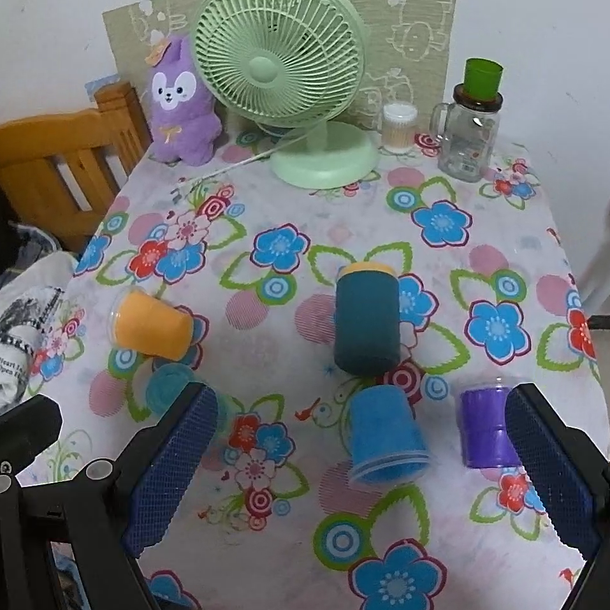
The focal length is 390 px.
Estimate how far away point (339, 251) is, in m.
0.500
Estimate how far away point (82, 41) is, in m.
0.495
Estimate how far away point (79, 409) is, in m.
0.356
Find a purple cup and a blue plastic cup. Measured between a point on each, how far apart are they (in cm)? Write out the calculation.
Purple cup: at (489, 447), depth ≈ 30.9 cm
Blue plastic cup: at (386, 441), depth ≈ 29.6 cm
Difference across the image ≈ 9.3 cm
Depth difference = 30.9 - 29.6 = 1.3 cm
Straight-line distance = √(difference across the image² + depth difference²) = √(9.3² + 1.3²) = 9.4 cm
